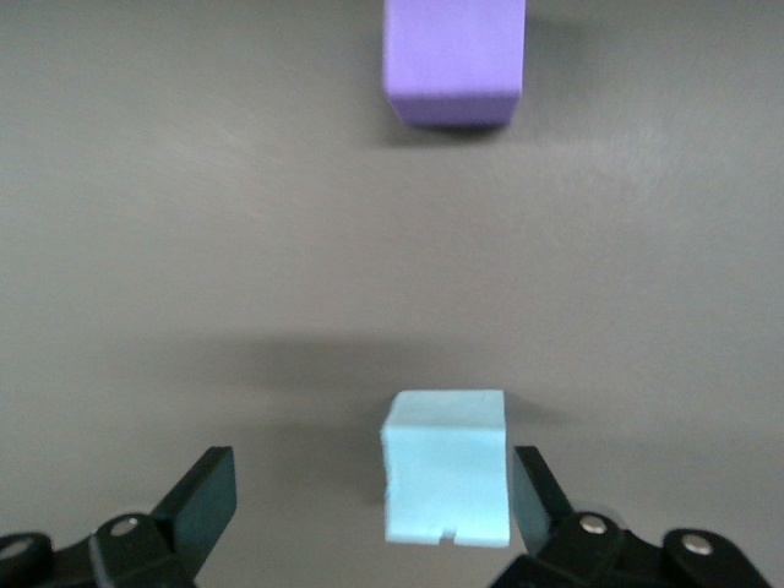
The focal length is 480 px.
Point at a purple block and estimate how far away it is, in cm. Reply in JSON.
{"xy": [453, 52], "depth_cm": 21.3}
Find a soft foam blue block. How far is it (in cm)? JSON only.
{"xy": [442, 435], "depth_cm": 22.2}
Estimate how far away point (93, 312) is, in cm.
31.7
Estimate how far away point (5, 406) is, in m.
0.336
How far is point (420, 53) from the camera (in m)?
0.214
